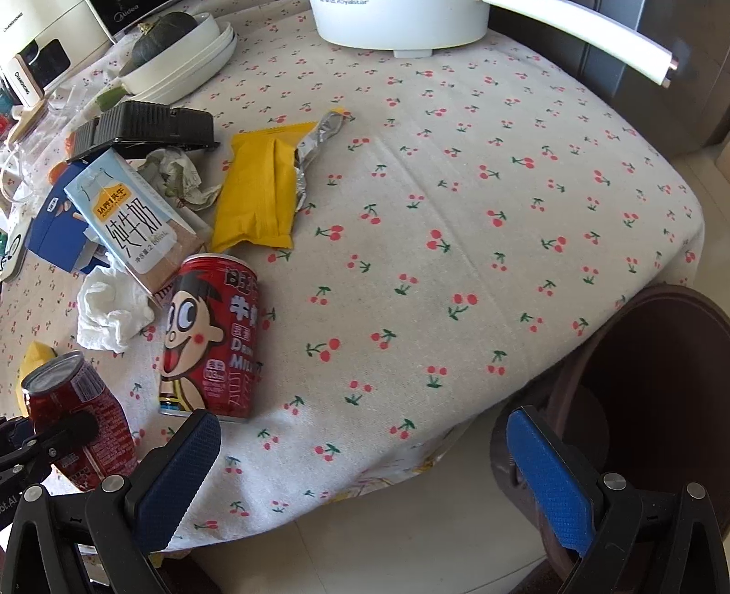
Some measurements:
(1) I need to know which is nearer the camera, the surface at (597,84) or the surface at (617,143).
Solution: the surface at (617,143)
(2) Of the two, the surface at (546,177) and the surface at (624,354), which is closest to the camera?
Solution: the surface at (546,177)
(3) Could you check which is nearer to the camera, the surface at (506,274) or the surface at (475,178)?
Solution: the surface at (506,274)
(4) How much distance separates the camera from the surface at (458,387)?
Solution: approximately 157 millimetres
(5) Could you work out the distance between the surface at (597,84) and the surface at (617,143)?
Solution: approximately 211 millimetres
